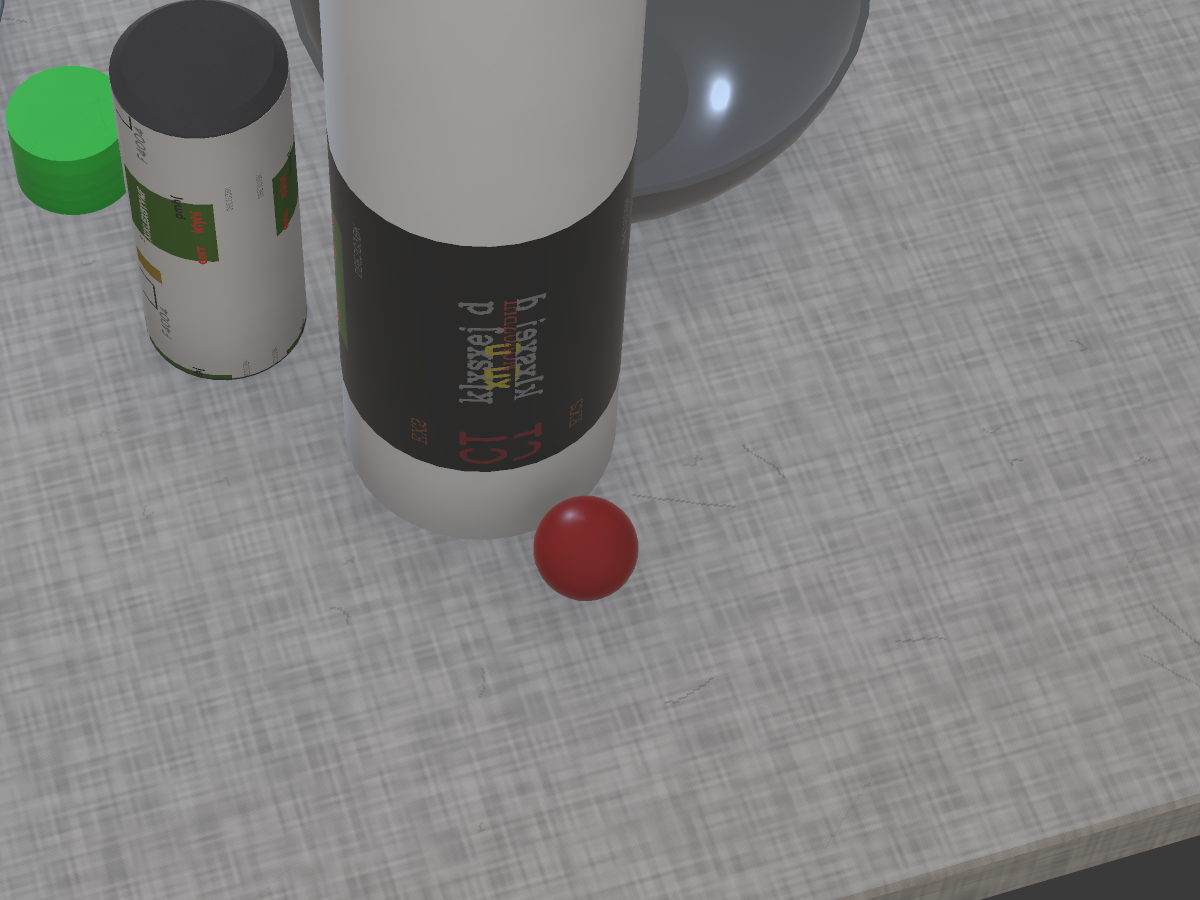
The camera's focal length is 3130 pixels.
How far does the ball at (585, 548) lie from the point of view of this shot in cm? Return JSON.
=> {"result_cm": 96}
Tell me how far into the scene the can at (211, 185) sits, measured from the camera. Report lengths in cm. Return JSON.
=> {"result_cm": 93}
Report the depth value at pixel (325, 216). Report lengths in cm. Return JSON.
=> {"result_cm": 106}
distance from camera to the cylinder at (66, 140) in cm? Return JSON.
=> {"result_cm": 104}
